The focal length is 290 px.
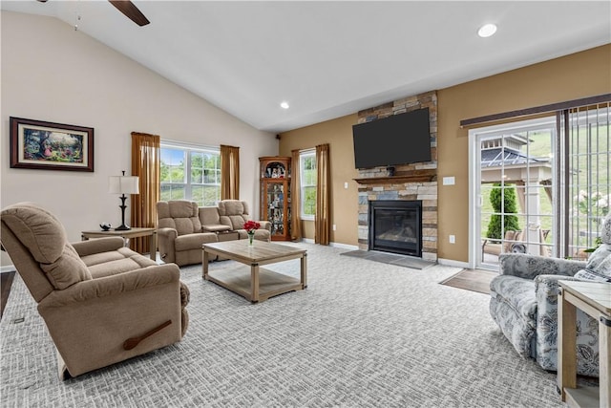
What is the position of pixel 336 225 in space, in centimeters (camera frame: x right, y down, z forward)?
(66, 47, 624)

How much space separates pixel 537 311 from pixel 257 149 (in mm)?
6272

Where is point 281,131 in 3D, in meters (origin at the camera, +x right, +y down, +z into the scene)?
(-0.61, -1.82, 7.37)

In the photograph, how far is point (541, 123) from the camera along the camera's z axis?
12.0 ft

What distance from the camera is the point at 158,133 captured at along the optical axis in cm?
554

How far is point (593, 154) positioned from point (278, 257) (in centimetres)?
365

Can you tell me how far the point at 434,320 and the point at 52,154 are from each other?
5569 mm

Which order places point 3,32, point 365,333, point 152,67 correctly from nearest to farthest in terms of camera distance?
point 365,333, point 3,32, point 152,67

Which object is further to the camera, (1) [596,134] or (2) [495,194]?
(2) [495,194]

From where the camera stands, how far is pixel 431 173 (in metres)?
4.65

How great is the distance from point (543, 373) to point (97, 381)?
2.59m

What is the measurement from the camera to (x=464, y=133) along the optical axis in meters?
4.30

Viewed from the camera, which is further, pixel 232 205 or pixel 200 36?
pixel 232 205

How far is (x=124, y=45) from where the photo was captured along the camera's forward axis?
4.83 m

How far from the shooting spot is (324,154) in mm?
6293

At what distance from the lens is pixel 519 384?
5.37 feet

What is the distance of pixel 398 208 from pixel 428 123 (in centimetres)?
147

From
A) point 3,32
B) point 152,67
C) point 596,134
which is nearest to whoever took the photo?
point 596,134

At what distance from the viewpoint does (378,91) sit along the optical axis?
4.70 metres

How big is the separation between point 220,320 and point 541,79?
15.0 feet

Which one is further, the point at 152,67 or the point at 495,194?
the point at 152,67

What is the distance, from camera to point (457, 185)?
4.39m

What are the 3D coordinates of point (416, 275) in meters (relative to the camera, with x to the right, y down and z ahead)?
(1.48, 0.95, 3.90)
